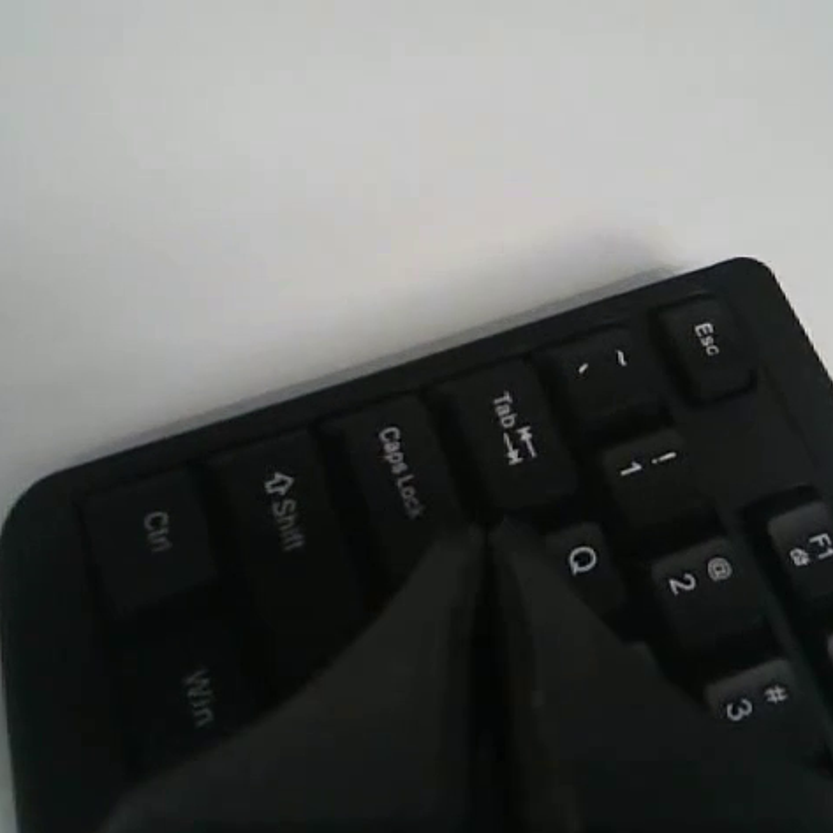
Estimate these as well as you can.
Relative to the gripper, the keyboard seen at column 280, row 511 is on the left.
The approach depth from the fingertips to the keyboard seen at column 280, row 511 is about 1.9 cm.
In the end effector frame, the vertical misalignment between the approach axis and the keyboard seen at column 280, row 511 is 0.9 cm up.
